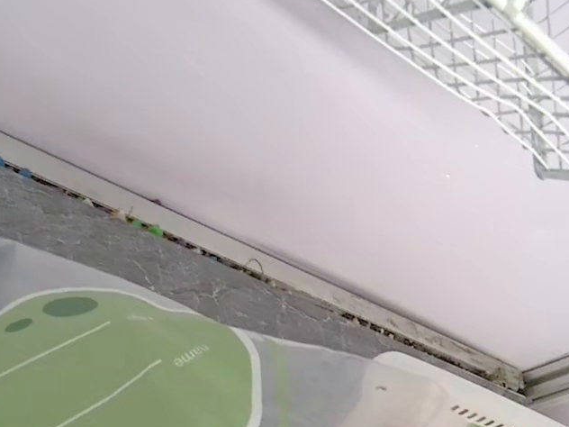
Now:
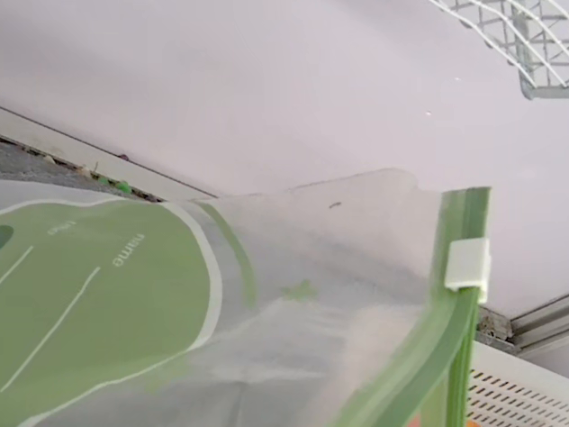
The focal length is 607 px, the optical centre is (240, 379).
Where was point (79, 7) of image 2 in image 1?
[126, 67]
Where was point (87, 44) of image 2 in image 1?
[131, 99]
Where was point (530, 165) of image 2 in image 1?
[544, 227]
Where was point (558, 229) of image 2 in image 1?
out of view
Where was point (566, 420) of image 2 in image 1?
out of view
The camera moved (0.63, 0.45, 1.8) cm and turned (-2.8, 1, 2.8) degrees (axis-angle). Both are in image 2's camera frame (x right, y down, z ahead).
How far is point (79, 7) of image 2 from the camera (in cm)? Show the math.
Same point in image 1: (126, 67)
Lens distortion: small, but non-square pixels can throw off triangulation
Depth by eye ≈ 36.1 cm
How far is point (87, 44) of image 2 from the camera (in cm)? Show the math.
Same point in image 1: (131, 99)
Lens distortion: small, but non-square pixels can throw off triangulation
Depth by eye ≈ 38.3 cm
